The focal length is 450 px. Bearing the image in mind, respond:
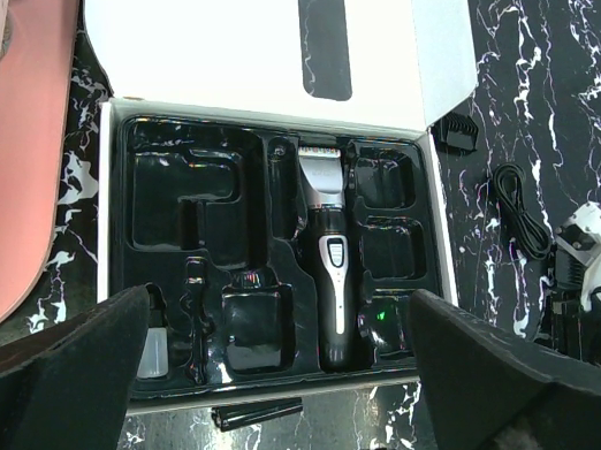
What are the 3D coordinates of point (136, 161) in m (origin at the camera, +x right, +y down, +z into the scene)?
(-0.128, -0.049, 0.345)

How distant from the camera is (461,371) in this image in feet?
0.35

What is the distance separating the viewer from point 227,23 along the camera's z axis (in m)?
0.35

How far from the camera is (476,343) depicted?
0.10 m

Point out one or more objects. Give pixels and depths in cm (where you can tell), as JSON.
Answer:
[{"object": "black cable", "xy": [516, 207]}, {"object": "slim black clipper", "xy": [329, 272], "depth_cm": 34.5}, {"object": "thin black bar", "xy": [258, 412], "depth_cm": 34.3}]

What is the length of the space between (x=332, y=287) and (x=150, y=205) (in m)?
0.15

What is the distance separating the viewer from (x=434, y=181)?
0.39 meters

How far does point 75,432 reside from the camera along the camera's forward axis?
95mm

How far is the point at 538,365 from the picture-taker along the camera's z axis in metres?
0.08

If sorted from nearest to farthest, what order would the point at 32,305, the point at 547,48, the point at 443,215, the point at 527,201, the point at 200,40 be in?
the point at 32,305
the point at 200,40
the point at 443,215
the point at 527,201
the point at 547,48

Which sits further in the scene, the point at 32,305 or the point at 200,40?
the point at 200,40

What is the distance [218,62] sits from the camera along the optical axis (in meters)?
0.34

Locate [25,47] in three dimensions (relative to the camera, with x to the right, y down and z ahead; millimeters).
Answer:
(-200, -129, 320)

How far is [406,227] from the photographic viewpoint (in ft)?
1.28

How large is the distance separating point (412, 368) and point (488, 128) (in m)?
0.31

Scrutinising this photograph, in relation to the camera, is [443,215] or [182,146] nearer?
[182,146]

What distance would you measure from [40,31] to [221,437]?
335mm

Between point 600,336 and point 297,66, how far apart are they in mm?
309
